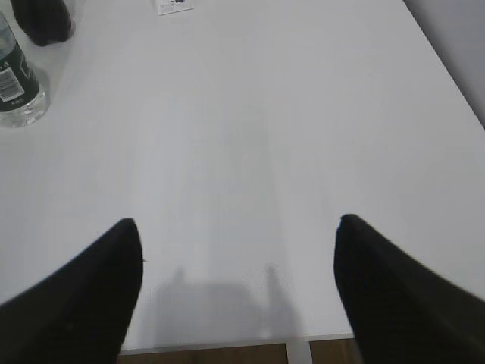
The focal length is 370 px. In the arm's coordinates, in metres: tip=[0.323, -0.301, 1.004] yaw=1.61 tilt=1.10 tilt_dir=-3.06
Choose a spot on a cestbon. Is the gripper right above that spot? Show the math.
Cestbon: pixel (17, 84)
Going straight down, the gripper lands at: (254, 360)
Offset right in the image ≈ -0.201 m
Offset up in the image ≈ 0.213 m
Image right, in the arm's axes = (cos(yaw), sin(yaw)) = (cos(1.61), sin(1.61)) = (-0.039, 0.999)
Image up, in the arm's axes = (-sin(yaw), cos(yaw)) = (-0.999, -0.039)
Move = offset right × image right + offset up × image up = -0.201 × (-0.039, 0.999) + 0.213 × (-0.999, -0.039) = (-0.205, -0.209) m
Goal = tip + move = (0.323, -0.301) + (-0.205, -0.209) = (0.118, -0.510) m
Distance to move = √((-0.205)² + (-0.209)²) = 0.293 m
Lined up (within 0.02 m)? 0.293 ≥ 0.02, so no
